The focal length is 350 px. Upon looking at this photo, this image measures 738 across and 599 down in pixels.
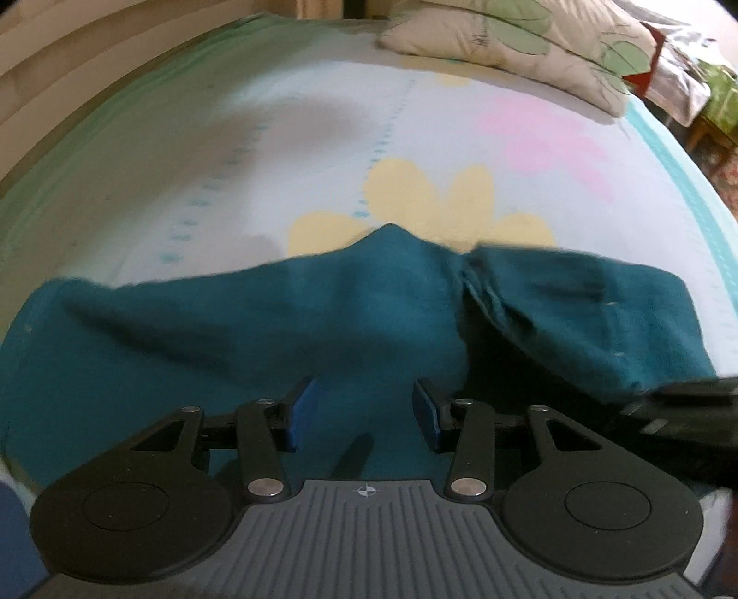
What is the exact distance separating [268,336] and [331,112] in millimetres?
326

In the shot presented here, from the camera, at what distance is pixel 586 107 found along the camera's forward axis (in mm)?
519

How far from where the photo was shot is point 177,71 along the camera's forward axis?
515 millimetres

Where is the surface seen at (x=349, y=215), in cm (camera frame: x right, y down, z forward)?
(-1.5, -8.0, 27.7)

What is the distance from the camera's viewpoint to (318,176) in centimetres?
30.6

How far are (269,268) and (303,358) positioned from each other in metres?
0.074

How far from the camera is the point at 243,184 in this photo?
0.299 m

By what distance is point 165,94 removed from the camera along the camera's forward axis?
0.452 meters

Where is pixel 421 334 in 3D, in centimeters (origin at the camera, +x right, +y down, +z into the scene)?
(3.2, 1.2, 20.1)

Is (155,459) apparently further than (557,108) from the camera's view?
No

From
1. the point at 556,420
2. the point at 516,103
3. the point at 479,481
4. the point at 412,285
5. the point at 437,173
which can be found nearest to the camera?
the point at 479,481

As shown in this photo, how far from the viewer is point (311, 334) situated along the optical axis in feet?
0.672

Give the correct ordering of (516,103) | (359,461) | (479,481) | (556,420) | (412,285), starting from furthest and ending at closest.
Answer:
1. (516,103)
2. (412,285)
3. (359,461)
4. (556,420)
5. (479,481)

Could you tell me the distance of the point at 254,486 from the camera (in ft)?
0.202

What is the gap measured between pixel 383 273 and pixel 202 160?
26.1 cm

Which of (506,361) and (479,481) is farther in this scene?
(506,361)

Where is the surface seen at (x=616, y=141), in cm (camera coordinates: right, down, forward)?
(45.5, -31.4, 44.9)

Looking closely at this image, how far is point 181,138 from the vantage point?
35.7 centimetres

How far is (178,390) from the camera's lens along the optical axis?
0.593 ft

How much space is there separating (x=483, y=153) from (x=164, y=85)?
24.07 inches

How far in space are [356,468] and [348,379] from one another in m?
0.050

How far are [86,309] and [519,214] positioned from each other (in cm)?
38.1

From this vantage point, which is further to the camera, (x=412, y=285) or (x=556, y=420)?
(x=412, y=285)
